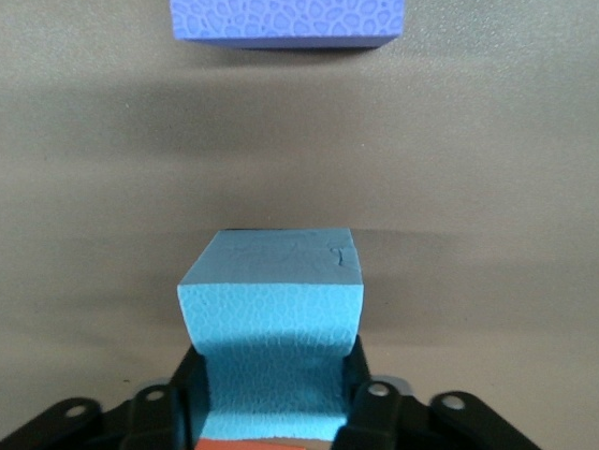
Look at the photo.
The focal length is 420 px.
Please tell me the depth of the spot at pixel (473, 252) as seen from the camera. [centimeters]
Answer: 18.3
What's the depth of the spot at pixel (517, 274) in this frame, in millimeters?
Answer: 184
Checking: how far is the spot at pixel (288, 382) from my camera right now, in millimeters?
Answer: 153
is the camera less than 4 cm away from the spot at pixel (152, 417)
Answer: no
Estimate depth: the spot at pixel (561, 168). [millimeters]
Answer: 166
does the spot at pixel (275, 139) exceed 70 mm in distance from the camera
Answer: yes
